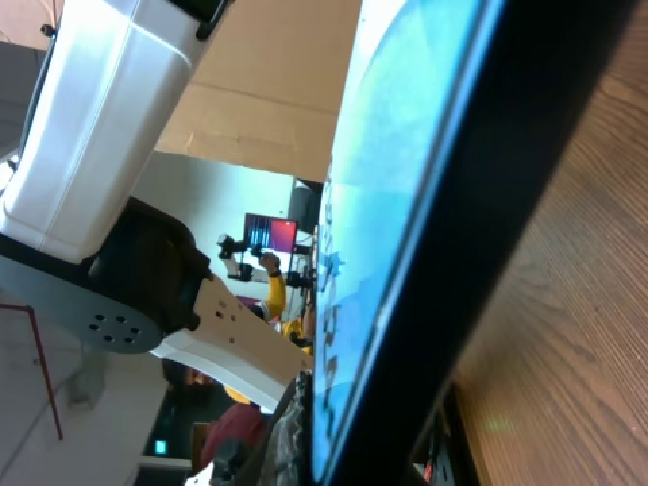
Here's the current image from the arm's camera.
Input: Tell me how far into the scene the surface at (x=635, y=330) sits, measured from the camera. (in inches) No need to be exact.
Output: 10 in
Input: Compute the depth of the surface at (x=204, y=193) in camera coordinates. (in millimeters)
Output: 3816 mm
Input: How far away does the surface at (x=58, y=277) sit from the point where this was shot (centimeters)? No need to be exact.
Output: 27 cm
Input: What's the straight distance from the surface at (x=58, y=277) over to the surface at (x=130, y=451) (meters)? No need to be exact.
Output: 4.98 m
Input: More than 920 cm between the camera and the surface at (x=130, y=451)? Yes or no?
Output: no
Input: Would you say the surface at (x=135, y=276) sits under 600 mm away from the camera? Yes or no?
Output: yes
